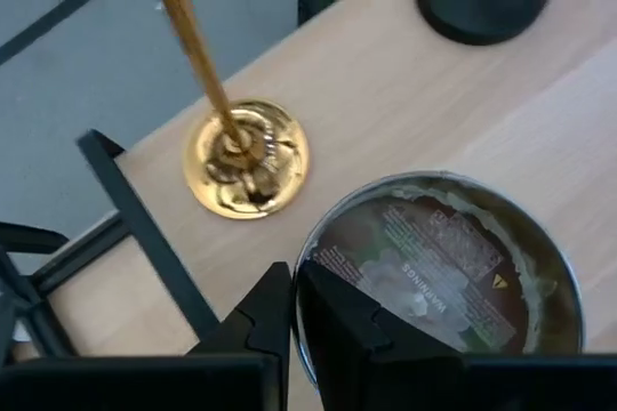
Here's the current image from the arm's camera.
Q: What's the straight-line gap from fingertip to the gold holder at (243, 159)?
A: About 3.6 inches straight-line.
